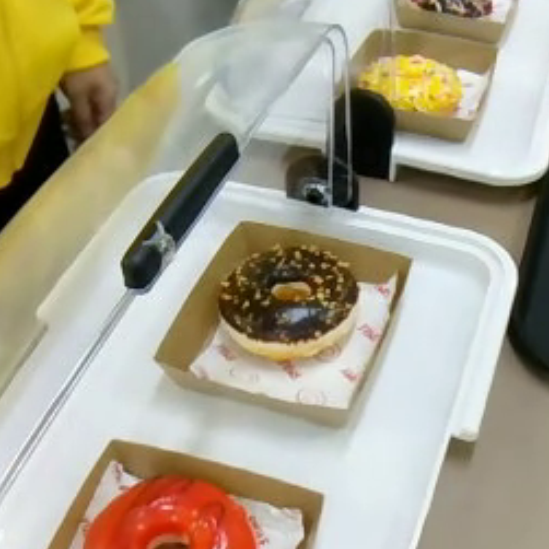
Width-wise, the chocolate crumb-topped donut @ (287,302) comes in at 8.9 cm.
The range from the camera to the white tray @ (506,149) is 67.4 cm.
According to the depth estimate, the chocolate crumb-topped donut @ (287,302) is 51.8 cm from the camera.
